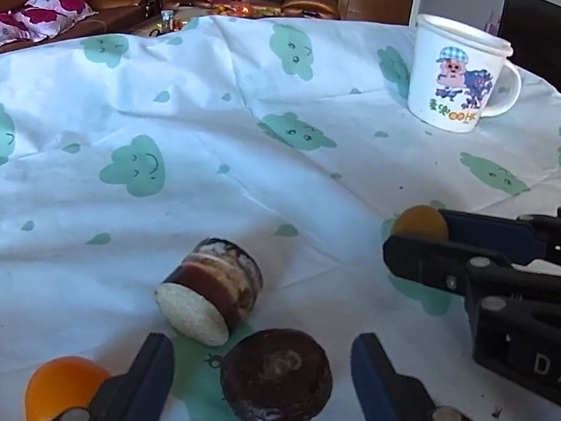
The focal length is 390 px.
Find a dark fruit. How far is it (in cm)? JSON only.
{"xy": [274, 379], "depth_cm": 12.2}
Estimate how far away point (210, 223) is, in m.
0.21
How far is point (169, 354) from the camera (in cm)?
11.7
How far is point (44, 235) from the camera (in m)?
0.19
